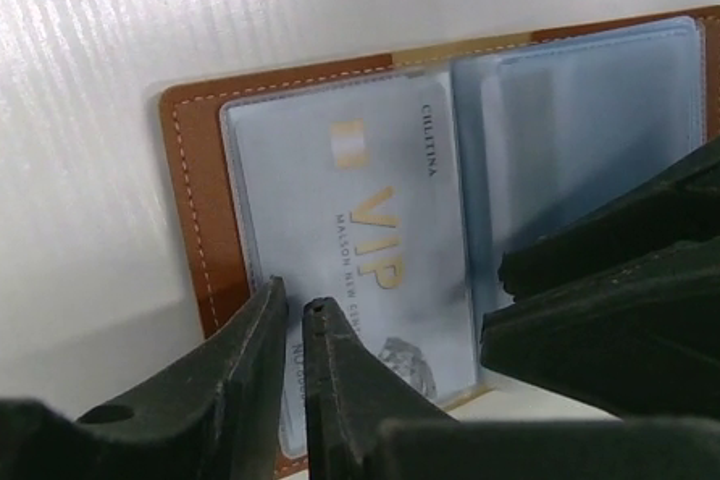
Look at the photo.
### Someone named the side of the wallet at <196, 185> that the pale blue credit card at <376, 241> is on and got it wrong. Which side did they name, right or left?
left

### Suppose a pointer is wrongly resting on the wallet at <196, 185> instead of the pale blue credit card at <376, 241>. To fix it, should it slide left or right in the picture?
right

